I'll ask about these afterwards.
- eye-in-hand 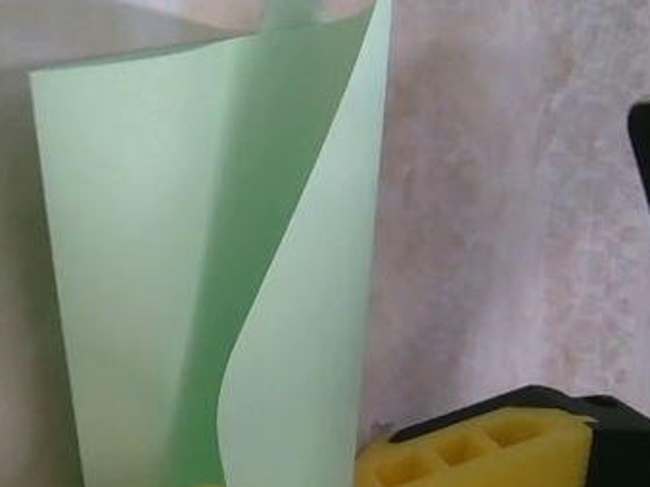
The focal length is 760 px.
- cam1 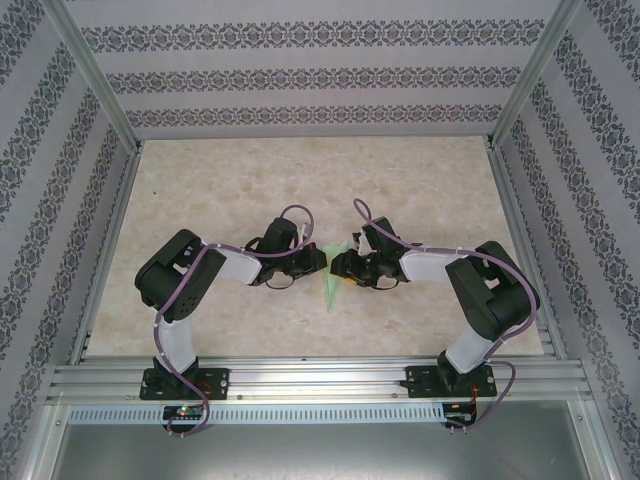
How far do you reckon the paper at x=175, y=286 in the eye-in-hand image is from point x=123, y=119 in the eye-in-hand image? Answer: 2 cm
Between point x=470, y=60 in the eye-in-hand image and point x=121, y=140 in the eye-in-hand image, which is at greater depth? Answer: point x=470, y=60 in the eye-in-hand image
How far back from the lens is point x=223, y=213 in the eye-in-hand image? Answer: 10 cm
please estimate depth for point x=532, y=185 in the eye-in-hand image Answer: 25 cm
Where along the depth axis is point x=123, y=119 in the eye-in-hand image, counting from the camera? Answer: 9 cm
